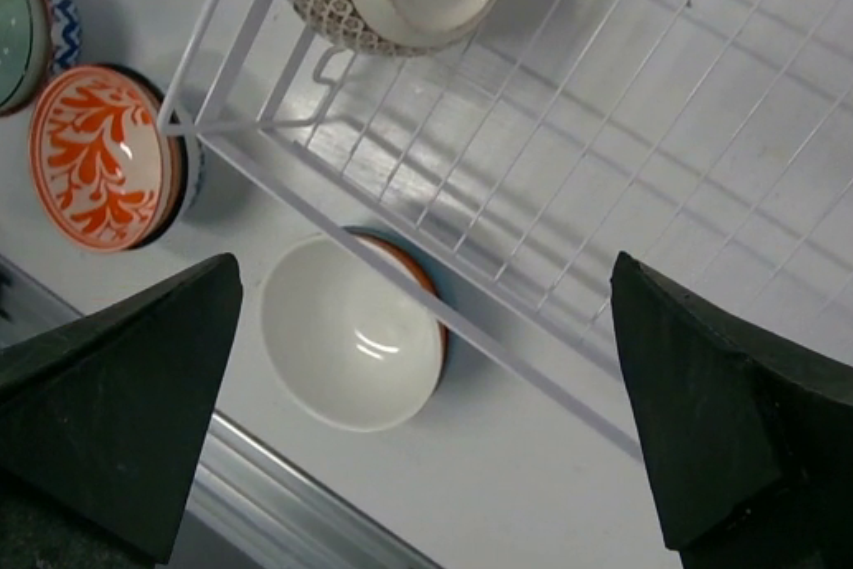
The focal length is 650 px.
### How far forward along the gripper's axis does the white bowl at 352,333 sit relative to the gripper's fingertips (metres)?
0.112 m along the approach axis.

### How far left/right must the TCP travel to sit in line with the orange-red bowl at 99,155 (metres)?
0.232 m left.

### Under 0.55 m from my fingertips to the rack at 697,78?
Yes

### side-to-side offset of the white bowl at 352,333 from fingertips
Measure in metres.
0.054 m left or so.

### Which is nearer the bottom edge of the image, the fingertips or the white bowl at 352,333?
The white bowl at 352,333 is nearer the bottom of the image than the fingertips.

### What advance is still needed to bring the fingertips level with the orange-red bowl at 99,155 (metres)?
0.217 m forward.

